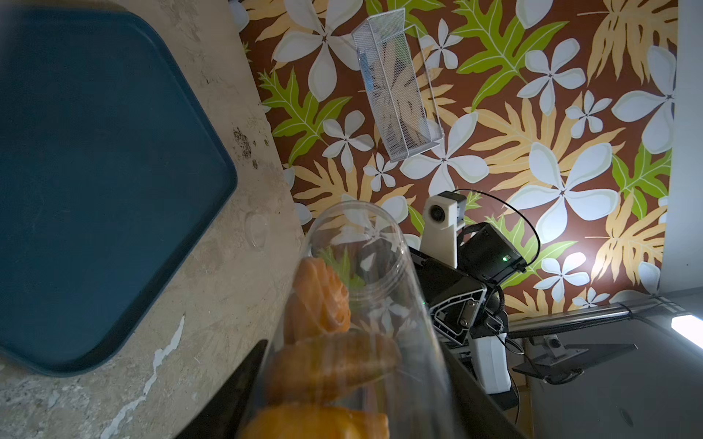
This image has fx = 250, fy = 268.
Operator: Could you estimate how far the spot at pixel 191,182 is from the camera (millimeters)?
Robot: Somewhere near 323 mm.
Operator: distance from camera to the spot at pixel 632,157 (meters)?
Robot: 0.604 m.
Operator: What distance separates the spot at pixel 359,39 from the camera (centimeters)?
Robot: Somewhere near 50.7 cm.
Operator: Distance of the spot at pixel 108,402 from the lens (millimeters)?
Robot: Its depth is about 197 mm.
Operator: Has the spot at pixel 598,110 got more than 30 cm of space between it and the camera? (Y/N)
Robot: Y.
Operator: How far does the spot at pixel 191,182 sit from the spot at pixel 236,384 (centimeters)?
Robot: ~32.0 cm
